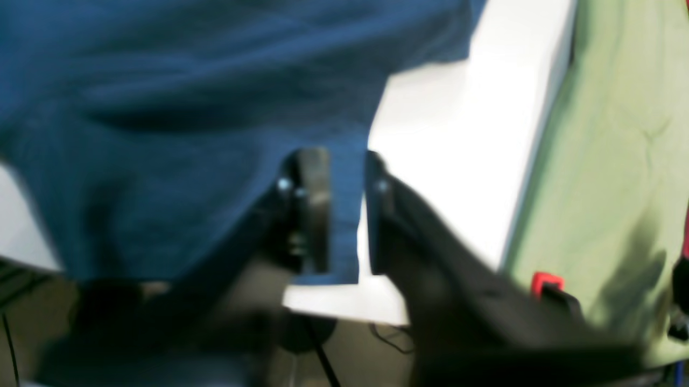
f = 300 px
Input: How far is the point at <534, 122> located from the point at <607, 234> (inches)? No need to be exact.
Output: 5 in
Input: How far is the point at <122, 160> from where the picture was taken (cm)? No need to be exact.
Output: 13 cm
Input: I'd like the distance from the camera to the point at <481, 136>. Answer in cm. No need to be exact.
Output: 21 cm
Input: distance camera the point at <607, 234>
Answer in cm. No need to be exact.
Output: 26 cm
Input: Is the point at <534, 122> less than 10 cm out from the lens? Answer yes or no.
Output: No
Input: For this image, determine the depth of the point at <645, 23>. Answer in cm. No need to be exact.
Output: 27 cm
